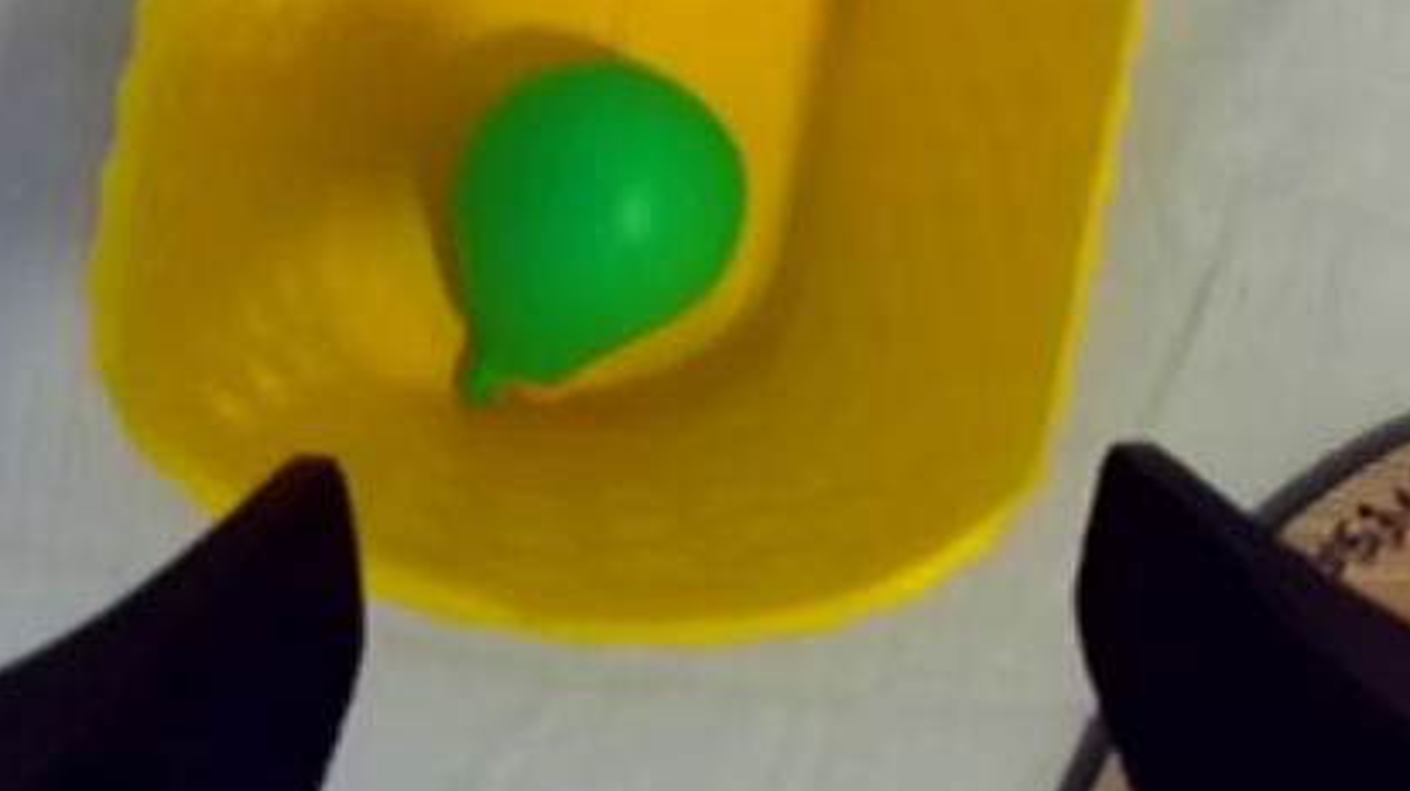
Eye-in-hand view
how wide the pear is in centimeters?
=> 6.7
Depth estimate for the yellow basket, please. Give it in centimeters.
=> 29.9
